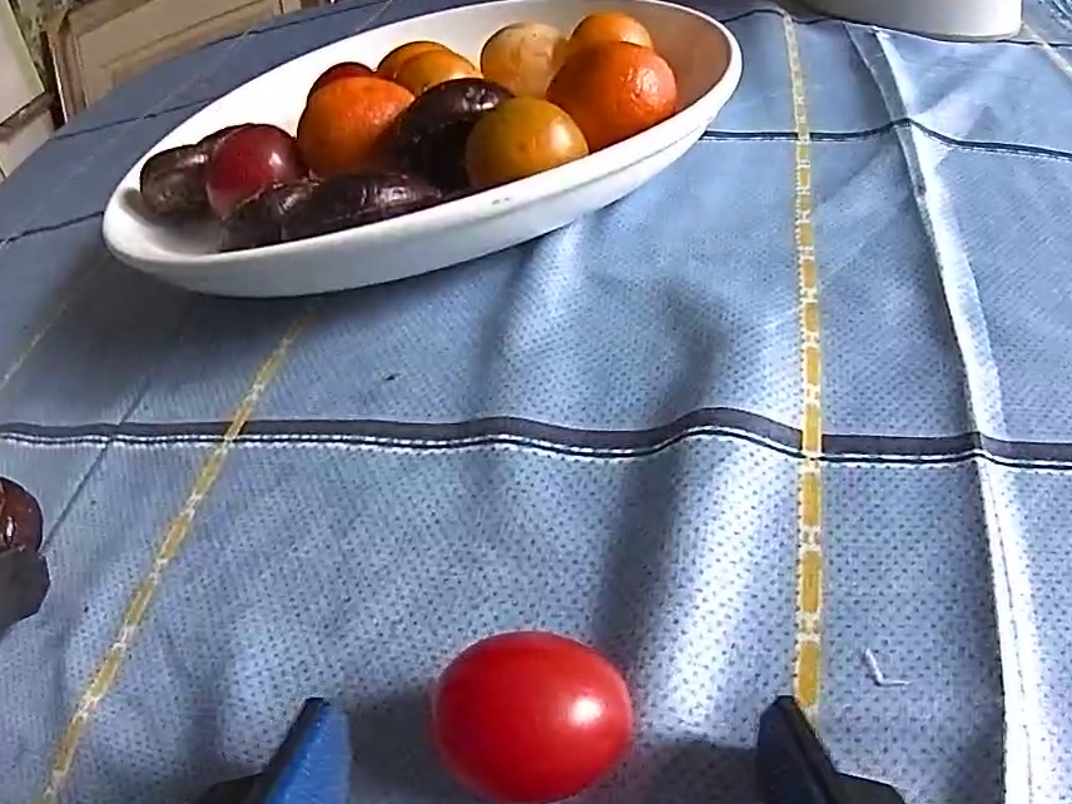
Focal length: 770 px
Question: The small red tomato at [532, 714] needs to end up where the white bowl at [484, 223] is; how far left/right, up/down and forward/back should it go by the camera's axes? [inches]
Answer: 0.6 inches left, 4.2 inches up, 3.2 inches forward

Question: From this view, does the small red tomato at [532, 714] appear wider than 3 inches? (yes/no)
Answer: No

